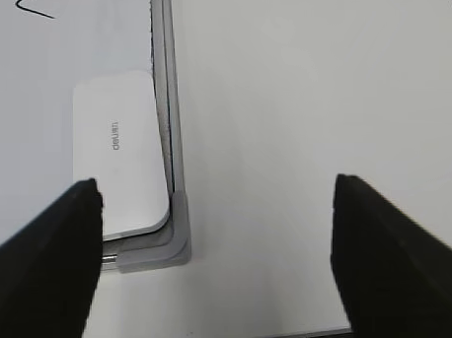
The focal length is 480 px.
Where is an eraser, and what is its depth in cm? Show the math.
Pixel: (120, 152)
Opposite edges: (73, 161), (161, 149)
Size in pixels = sqrt((161 - 73)^2 + (161 - 149)^2) = 89 px
True size: about 6.2 cm
Distance = focal length * true size / size in pixels = 480 * 6.2 / 89 = 33.4 cm
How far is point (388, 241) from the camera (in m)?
0.087
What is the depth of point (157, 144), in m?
0.347
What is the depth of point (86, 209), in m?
0.106
